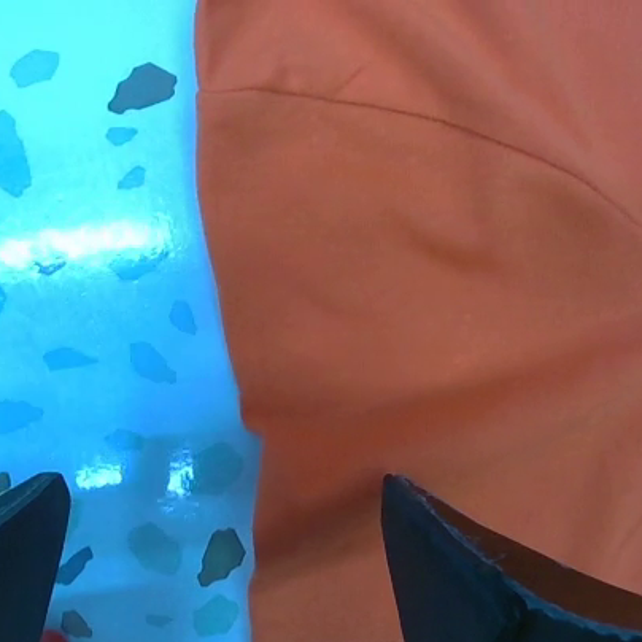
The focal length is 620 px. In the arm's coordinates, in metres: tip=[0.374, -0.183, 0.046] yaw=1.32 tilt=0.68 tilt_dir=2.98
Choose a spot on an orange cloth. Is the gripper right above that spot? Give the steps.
Orange cloth: pixel (477, 207)
Spot straight below the gripper: (235, 452)
Error right in the image ≈ 0.065 m
Error up in the image ≈ 0.069 m
Image right, in the arm's axes = (cos(yaw), sin(yaw)) = (cos(1.32), sin(1.32)) = (0.248, 0.969)
Image up, in the arm's axes = (-sin(yaw), cos(yaw)) = (-0.969, 0.248)
Move = error right * image right + error up * image up = 0.065 * (0.248, 0.969) + 0.069 * (-0.969, 0.248) = (-0.051, 0.080) m
New position = tip + move = (0.374, -0.183) + (-0.051, 0.080) = (0.323, -0.103) m
Distance to move = sqrt((-0.051)^2 + 0.080^2) = 0.095 m
Lined up (within 0.02 m)? 0.095 >= 0.02, so no
